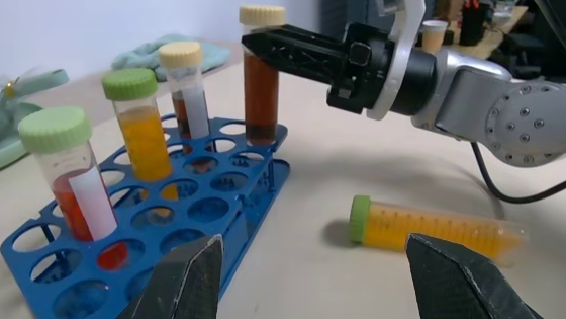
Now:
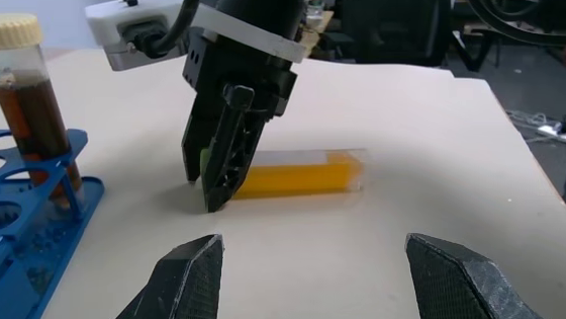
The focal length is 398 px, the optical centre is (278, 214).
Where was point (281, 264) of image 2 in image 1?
hidden
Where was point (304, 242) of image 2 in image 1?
hidden
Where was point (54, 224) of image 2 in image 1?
[256, 191]
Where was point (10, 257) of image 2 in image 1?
[240, 210]
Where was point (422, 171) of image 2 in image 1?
out of view
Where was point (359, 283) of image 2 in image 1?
hidden
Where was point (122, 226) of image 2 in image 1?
[302, 202]
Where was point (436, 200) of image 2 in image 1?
out of view
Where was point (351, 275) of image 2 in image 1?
hidden
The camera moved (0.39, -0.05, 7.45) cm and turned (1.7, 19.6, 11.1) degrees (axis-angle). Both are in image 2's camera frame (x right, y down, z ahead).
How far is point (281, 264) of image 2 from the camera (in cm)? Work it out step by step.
Same point in image 1: hidden, so can't triangulate
Depth by eye ≈ 21.7 cm
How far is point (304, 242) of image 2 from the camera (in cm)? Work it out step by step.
Same point in image 1: hidden, so can't triangulate
Depth by eye ≈ 23.3 cm
